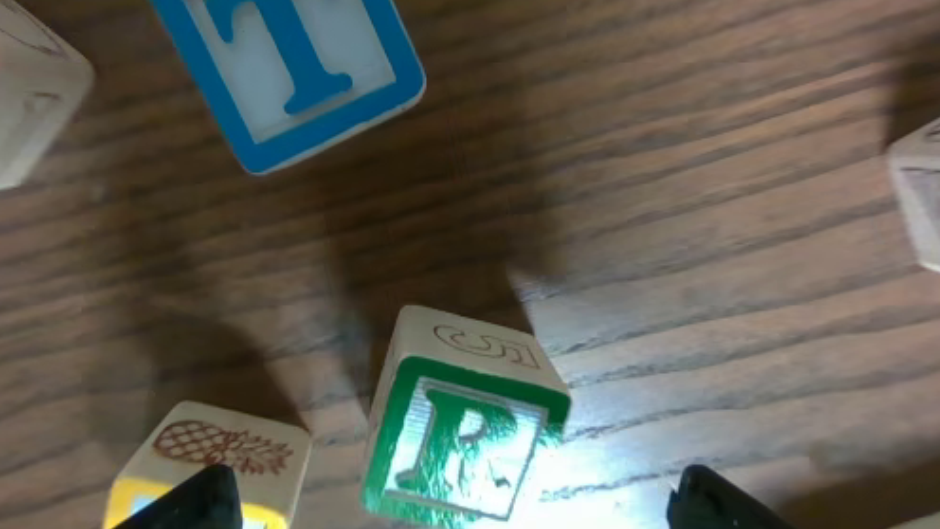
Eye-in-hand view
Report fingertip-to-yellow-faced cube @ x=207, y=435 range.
Approx. 5.1 cm
